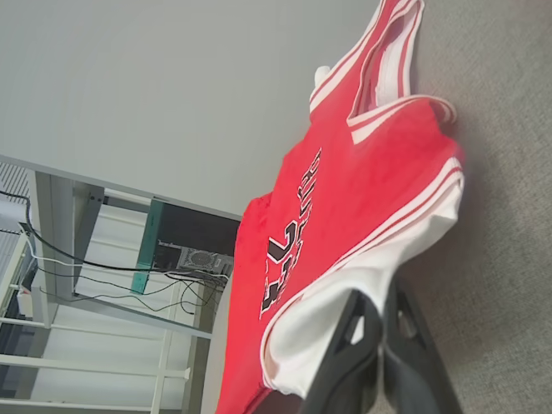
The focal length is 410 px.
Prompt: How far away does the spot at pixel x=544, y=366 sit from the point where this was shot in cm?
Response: 12.3 cm

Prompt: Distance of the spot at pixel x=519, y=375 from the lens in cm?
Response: 13.0 cm

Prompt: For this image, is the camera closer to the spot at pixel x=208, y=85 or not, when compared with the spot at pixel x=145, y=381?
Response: Yes

